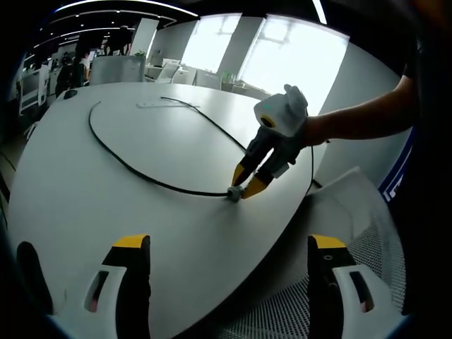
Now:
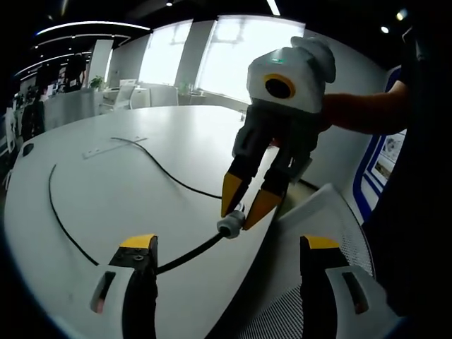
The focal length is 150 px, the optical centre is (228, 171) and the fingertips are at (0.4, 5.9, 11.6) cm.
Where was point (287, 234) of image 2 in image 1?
[318, 207]
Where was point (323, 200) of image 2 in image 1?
[352, 180]
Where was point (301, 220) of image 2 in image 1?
[332, 195]
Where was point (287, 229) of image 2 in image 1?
[319, 201]
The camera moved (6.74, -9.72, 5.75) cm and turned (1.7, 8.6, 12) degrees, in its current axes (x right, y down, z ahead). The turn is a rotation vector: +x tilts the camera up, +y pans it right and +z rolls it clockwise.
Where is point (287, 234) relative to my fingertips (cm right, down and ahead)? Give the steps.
Match in image 1: (318, 207)
Lens distortion: too large to triangulate
Depth ≈ 31.1 cm
Right of the camera ≈ 13.8 cm
Down from the camera ≈ 15.0 cm
Offset = (right, down, depth) - fingertips = (13.8, 15.0, 31.1) - (0.4, 5.9, 11.6) = (13.4, 9.1, 19.5) cm
Would the fingertips close on that exact spot? no
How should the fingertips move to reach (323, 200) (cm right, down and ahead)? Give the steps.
Match in image 1: (352, 180)
Lens distortion: too large to triangulate
Depth ≈ 28.1 cm
Right of the camera ≈ 21.0 cm
Down from the camera ≈ 6.7 cm
Offset = (right, down, depth) - fingertips = (21.0, 6.7, 28.1) - (0.4, 5.9, 11.6) = (20.6, 0.8, 16.5) cm
Would the fingertips close on that exact spot? no
